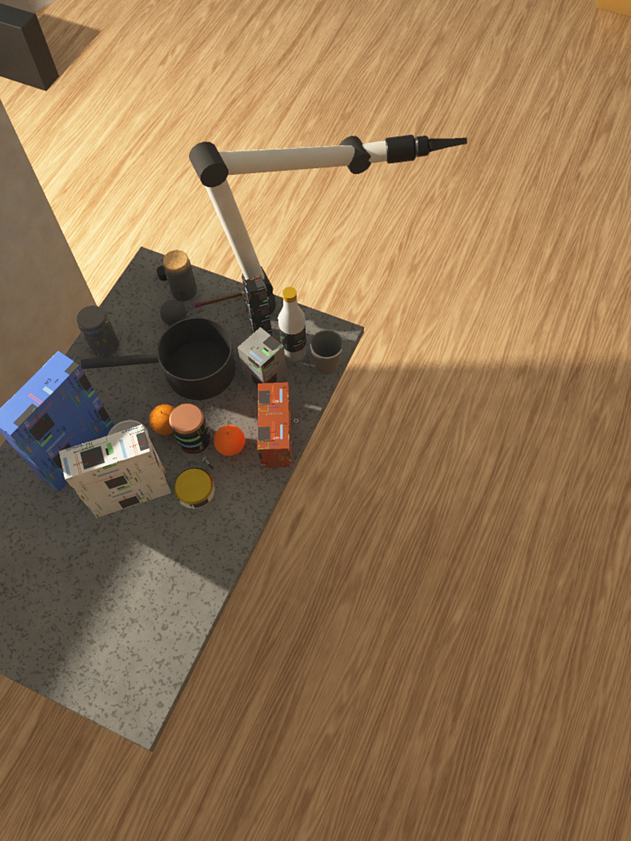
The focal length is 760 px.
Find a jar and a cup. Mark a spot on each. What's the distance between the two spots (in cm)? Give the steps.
Jar: pixel (98, 331), depth ≈ 173.0 cm
Cup: pixel (326, 348), depth ≈ 179.0 cm
Gap in the image plane ≈ 52.3 cm
Depth gap = 179.0 − 173.0 = 6.0 cm
Straight-line distance = √(gap in the image plane² + depth gap²) = √(52.3² + 6.0²) = 52.6 cm
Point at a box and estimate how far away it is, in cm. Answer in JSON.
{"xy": [262, 358], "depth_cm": 166.7}
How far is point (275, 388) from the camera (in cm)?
166.4
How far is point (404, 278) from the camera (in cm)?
299.3
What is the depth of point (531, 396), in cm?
274.3
